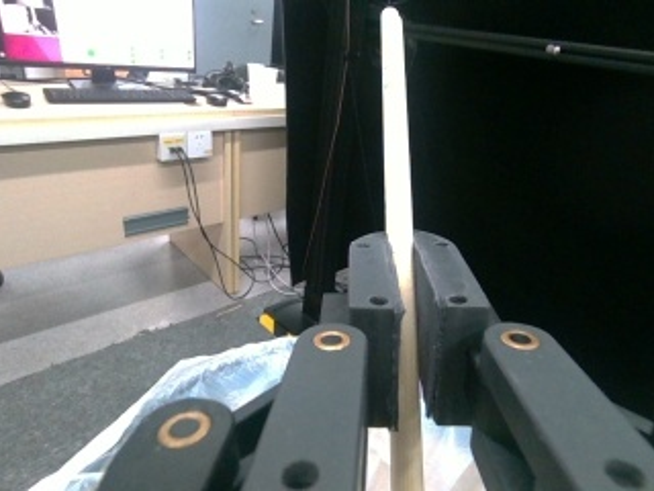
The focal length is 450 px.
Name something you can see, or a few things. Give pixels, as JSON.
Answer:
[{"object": "wooden stick", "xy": [395, 154]}]

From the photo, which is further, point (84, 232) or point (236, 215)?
point (236, 215)

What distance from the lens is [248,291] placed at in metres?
1.85

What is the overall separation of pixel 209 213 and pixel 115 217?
1.030 ft

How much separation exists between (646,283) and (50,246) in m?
1.55

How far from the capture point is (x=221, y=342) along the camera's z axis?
1557mm

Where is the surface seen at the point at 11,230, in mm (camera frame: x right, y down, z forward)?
(-854, -41, 1245)

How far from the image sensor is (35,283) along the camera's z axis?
177.1 centimetres

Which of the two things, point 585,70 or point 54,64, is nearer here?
point 585,70

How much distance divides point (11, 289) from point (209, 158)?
933 millimetres

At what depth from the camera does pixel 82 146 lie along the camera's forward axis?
1.27m

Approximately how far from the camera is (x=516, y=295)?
116.2 cm

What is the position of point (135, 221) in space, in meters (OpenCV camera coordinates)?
(-0.610, -0.075, 1.458)

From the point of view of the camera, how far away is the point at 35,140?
3.880 ft

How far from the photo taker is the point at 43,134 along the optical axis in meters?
1.19

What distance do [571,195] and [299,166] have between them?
2.610ft

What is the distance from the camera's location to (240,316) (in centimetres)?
169.8

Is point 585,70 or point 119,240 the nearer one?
point 585,70
